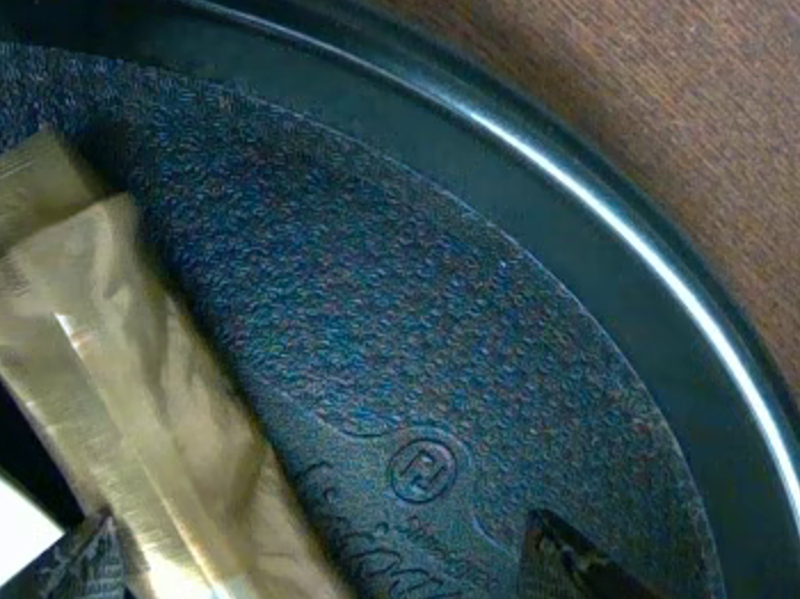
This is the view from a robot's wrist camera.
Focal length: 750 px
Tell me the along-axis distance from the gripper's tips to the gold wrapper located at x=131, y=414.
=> 2.6 cm
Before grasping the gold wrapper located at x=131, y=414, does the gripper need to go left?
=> Yes
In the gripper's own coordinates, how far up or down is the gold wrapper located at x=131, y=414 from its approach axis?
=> Up by 0.3 cm
